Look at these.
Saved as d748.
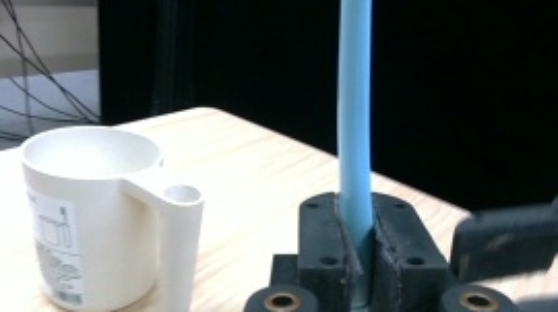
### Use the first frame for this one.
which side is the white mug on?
left

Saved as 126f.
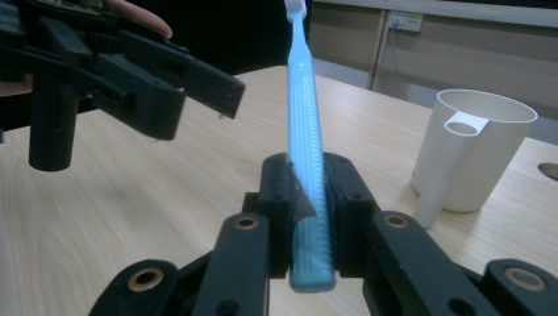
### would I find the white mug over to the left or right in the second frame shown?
right

